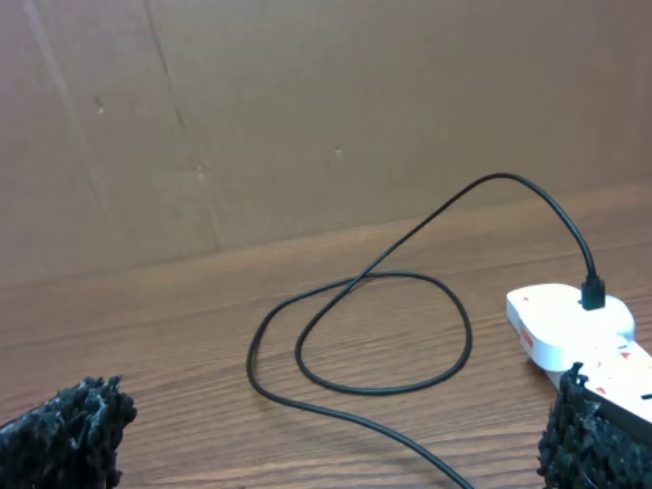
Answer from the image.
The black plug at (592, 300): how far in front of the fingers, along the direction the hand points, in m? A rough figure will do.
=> Approx. 0.18 m.
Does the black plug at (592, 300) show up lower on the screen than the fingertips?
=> No.
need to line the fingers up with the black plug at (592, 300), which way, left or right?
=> Right.
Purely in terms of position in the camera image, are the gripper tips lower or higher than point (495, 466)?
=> Higher.
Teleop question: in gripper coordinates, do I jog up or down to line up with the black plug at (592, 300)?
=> Down.
